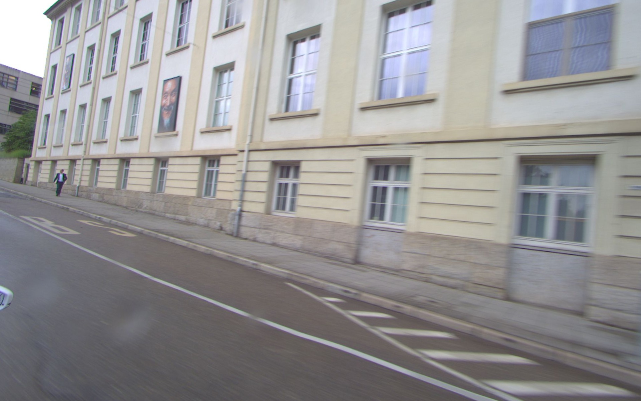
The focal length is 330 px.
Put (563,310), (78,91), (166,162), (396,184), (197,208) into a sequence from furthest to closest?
(78,91), (166,162), (197,208), (396,184), (563,310)

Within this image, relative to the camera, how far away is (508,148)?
7851mm

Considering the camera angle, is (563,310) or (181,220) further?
(181,220)

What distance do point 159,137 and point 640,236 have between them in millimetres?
20428

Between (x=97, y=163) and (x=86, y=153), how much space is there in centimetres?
166

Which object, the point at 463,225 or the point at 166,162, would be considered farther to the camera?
the point at 166,162

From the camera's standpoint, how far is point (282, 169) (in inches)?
510

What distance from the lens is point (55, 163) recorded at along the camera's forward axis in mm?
29197

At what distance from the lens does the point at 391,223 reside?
9876 millimetres

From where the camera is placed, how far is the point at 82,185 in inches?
976

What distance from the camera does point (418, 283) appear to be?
8.47 metres

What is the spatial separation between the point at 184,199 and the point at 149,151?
5189 millimetres

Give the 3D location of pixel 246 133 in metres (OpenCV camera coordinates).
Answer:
(-3.09, -3.00, 13.51)

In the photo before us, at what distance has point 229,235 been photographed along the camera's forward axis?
13.3 m

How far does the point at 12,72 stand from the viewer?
56.0m

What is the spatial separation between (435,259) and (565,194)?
3.21 meters

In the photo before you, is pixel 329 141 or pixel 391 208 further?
pixel 329 141

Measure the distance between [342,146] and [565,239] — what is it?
249 inches

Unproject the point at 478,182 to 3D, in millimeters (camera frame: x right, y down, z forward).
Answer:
(3888, -642, 8171)

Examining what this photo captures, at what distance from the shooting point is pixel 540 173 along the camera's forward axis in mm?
7818

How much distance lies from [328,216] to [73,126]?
2754cm

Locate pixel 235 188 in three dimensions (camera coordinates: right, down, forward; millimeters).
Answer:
(-3552, -807, 13534)

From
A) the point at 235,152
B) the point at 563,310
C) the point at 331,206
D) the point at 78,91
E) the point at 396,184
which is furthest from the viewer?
the point at 78,91
